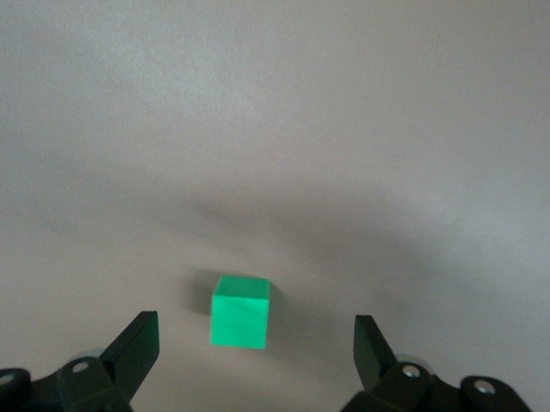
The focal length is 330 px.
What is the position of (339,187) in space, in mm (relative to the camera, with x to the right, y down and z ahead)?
(40, -14, 215)

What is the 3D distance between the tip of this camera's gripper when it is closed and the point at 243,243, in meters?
0.07

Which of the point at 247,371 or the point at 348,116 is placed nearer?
the point at 348,116

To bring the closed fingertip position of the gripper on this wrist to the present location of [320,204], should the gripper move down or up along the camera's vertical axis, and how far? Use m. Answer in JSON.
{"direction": "up", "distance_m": 0.065}

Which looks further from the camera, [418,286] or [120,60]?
[418,286]

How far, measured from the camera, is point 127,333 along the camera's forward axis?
128 millimetres

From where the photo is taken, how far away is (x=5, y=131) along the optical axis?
212 millimetres

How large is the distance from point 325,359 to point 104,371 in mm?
169

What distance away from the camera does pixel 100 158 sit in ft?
0.70

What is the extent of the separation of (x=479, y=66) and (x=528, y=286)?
5.89 inches

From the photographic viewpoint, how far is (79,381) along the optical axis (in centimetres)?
9.8

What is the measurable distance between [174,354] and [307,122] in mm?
187

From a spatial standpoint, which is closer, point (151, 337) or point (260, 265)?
point (151, 337)

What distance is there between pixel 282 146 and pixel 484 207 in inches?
5.42

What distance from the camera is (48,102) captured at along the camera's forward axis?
0.21 m

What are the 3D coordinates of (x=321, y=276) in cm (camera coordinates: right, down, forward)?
(3.0, 4.6, 22.6)

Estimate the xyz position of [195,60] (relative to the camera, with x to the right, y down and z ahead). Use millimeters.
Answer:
(-50, -91, 203)

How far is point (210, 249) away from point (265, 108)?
0.10 m

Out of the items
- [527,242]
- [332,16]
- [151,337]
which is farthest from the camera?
[527,242]

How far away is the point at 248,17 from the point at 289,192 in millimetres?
109

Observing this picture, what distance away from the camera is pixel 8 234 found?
224 millimetres

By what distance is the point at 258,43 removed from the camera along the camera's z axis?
7.88 inches

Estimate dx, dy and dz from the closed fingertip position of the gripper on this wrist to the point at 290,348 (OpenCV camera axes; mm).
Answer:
(19, 36, 71)

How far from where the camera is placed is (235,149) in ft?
0.70

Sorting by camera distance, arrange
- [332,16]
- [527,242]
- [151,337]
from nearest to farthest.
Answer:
[151,337]
[332,16]
[527,242]

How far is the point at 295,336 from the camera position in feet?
0.77

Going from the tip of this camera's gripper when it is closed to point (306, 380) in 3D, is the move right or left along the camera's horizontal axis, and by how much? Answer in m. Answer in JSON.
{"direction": "right", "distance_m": 0.031}
